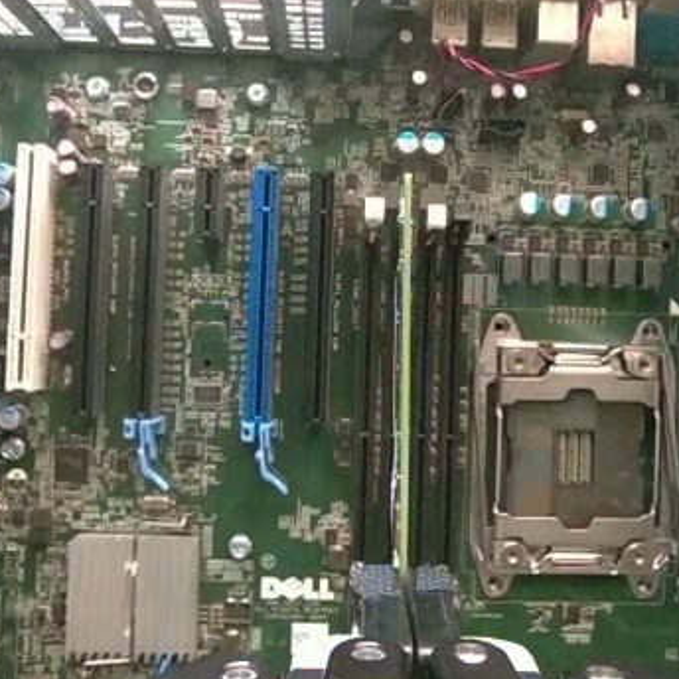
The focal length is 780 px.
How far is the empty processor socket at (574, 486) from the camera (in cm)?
28.4
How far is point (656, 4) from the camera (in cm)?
27.4
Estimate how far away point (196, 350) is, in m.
0.284
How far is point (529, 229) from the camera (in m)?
0.291
